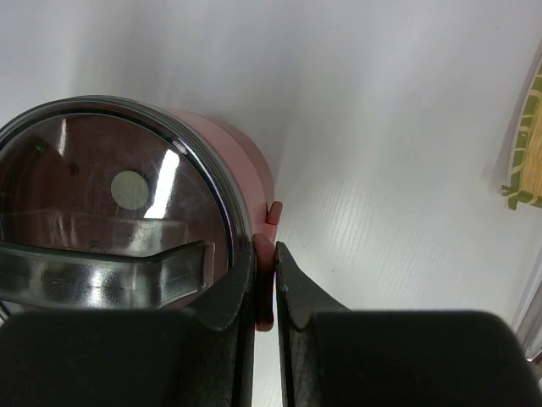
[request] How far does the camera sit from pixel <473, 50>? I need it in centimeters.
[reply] Depth: 28.3 centimeters.
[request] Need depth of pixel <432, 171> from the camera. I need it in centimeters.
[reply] That's 30.7 centimeters.
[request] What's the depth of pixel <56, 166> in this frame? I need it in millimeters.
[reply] 162 millimeters.
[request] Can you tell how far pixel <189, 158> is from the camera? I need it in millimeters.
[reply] Pixel <189, 158> sits about 144 millimeters away.
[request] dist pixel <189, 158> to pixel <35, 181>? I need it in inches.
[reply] Close to 3.3 inches.
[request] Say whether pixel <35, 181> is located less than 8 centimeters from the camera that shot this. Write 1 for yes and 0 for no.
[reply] 0
